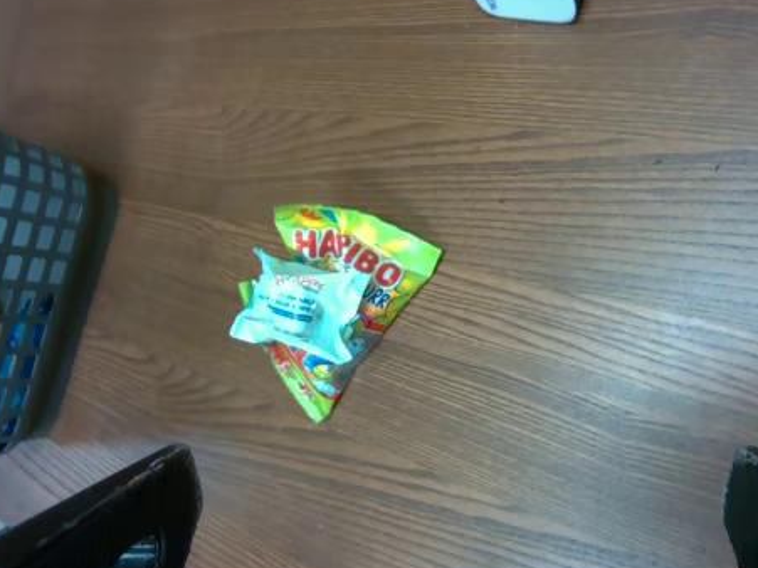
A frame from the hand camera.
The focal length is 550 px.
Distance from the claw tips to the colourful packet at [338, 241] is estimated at 14.7 in.
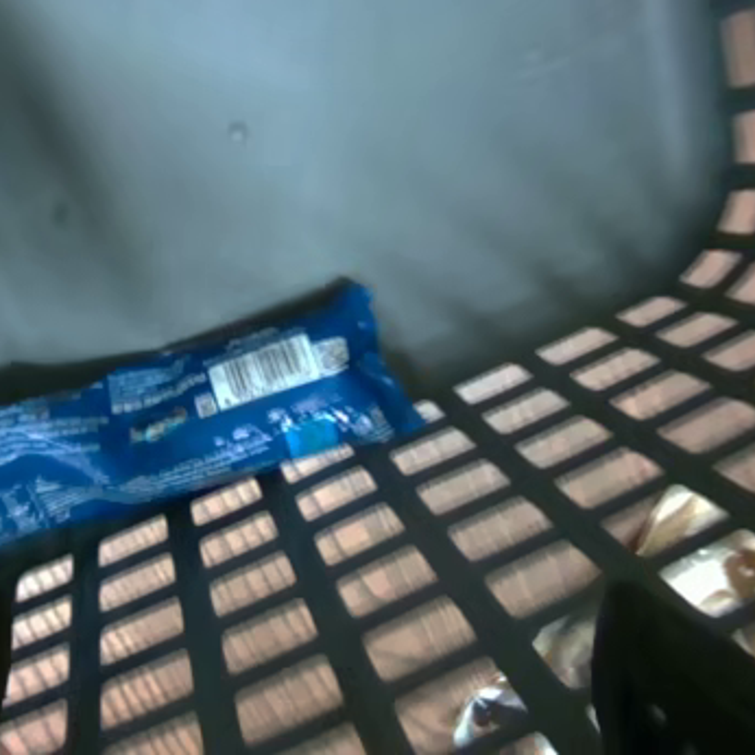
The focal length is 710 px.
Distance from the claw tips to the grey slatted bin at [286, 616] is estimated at 4.4 in.
